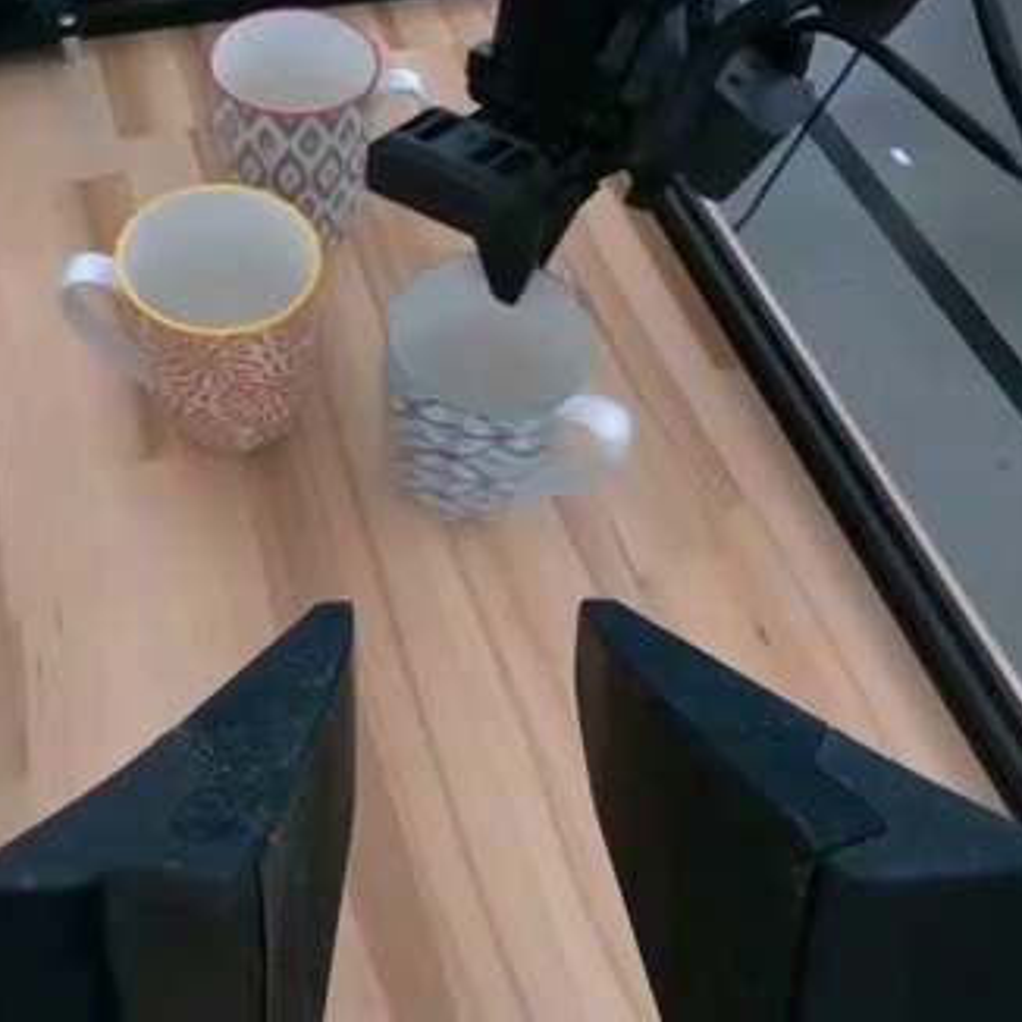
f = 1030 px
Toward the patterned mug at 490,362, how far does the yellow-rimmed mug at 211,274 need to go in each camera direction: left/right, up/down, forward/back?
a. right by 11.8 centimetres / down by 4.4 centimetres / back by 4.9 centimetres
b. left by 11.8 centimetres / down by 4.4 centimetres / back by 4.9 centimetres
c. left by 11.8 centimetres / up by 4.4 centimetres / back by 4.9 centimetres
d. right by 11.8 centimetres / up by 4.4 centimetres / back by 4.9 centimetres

a.

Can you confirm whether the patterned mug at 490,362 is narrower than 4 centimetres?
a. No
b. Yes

a.

